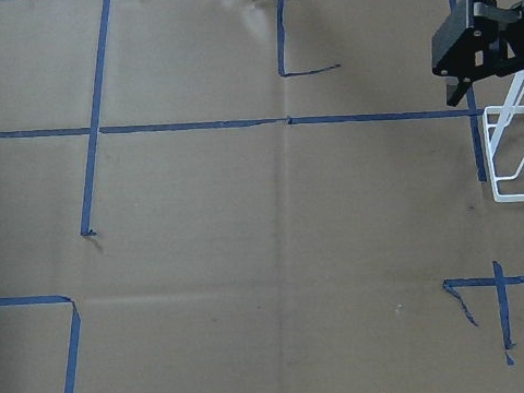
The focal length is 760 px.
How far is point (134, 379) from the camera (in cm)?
85.0
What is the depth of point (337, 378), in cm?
83.6
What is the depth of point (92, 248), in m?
0.922
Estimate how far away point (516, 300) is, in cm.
86.3
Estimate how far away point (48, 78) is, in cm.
103.7
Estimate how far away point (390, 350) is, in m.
0.846
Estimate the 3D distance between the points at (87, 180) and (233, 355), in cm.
30.2
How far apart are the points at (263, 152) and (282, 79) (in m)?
0.118
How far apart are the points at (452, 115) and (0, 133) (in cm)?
58.7
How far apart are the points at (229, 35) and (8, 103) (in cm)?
31.4
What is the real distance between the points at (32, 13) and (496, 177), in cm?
68.6
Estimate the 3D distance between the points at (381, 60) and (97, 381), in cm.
55.9
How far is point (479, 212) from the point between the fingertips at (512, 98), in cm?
35.3
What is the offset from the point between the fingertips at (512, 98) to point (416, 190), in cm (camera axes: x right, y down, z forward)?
-0.1, 1.5, 36.3
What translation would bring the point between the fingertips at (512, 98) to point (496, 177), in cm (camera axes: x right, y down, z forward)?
9.4, 0.1, 35.4
